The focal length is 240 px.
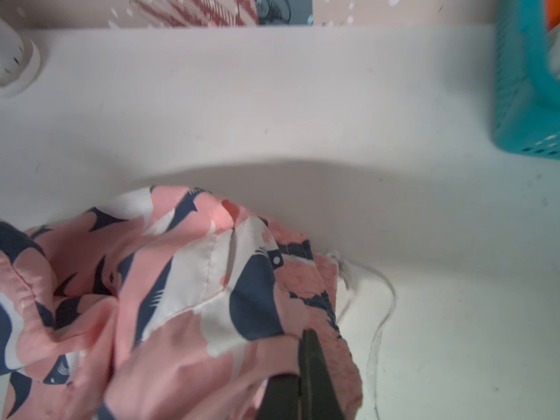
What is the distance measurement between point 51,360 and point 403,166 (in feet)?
1.00

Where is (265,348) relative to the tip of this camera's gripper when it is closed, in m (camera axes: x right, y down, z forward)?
(-0.012, -0.005, -0.012)

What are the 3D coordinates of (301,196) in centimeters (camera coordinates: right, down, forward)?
(2.5, -1.4, 25.9)

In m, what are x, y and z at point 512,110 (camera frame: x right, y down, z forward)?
(0.209, -0.083, 0.197)

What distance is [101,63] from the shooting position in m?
0.39

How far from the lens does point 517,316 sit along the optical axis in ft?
0.62

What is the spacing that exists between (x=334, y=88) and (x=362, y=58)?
5.8 centimetres

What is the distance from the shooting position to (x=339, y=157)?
264 millimetres

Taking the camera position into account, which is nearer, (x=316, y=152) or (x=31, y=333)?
(x=31, y=333)

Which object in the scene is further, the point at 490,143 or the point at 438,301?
the point at 490,143

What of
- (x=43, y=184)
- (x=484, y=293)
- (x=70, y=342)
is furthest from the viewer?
(x=43, y=184)

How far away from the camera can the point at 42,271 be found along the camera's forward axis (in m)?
0.16

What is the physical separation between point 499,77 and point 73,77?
1.925ft

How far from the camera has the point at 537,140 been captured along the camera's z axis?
19.4 centimetres

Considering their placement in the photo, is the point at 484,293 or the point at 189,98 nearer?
the point at 484,293

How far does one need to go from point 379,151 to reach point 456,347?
0.19 meters

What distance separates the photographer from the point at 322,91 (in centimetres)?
29.7

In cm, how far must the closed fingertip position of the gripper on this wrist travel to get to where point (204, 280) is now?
5.2

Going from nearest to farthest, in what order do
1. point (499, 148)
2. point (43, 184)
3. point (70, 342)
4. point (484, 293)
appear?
point (70, 342) < point (484, 293) < point (499, 148) < point (43, 184)

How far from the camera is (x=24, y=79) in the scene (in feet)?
1.30

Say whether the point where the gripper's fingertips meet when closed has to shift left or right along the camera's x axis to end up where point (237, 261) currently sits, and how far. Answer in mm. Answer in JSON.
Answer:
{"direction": "left", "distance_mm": 28}

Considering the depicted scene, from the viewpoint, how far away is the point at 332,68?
0.31 metres

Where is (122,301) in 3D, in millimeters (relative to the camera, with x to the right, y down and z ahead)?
(-88, 48, 140)

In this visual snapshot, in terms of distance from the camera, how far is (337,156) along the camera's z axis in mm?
265

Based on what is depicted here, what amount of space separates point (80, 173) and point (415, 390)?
17.22 inches

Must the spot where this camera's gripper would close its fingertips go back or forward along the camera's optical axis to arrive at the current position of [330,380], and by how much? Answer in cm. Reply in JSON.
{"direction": "back", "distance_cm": 2.9}

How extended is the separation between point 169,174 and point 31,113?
268 millimetres
